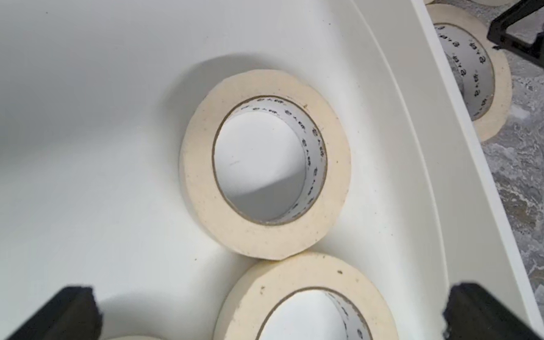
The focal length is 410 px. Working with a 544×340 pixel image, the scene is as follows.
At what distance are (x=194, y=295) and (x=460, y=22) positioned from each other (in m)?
0.29

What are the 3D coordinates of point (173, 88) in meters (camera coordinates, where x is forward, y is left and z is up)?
(0.299, 0.074, 0.058)

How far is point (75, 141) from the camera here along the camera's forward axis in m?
0.28

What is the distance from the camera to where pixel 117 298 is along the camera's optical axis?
281 mm

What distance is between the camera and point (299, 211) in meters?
0.29

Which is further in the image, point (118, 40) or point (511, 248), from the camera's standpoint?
point (118, 40)

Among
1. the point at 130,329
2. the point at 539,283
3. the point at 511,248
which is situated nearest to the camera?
the point at 511,248

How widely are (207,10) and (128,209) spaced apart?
151 mm

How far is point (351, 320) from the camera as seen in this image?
0.996 feet

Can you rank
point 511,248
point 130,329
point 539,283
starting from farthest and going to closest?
point 539,283 → point 130,329 → point 511,248

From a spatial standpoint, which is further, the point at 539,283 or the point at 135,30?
the point at 539,283

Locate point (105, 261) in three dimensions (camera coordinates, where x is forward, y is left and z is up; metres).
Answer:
(0.280, 0.107, -0.051)

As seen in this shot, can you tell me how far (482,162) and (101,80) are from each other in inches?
10.26

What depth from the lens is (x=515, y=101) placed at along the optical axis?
0.38 meters

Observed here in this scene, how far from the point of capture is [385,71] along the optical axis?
0.31 meters

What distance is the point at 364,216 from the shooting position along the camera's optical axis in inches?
13.04

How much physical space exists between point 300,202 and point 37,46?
212 millimetres

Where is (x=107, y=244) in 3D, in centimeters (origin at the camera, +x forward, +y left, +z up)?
(28.1, 10.7, -4.2)

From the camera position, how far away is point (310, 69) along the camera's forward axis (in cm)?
33.0

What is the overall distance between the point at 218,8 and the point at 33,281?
0.21 metres

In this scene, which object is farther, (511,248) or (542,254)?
(542,254)

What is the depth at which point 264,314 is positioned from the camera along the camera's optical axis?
26.9 cm

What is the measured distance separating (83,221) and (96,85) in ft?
0.28
